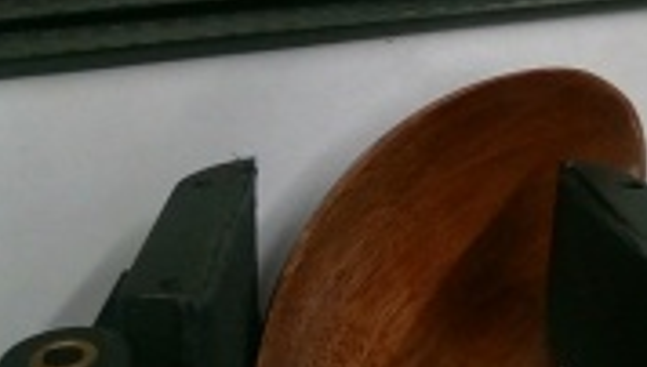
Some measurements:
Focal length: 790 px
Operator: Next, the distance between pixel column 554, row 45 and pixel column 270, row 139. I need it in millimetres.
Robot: 53 millimetres
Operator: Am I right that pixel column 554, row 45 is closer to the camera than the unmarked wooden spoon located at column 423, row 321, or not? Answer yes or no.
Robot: no
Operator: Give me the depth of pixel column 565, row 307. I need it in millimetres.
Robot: 92 millimetres
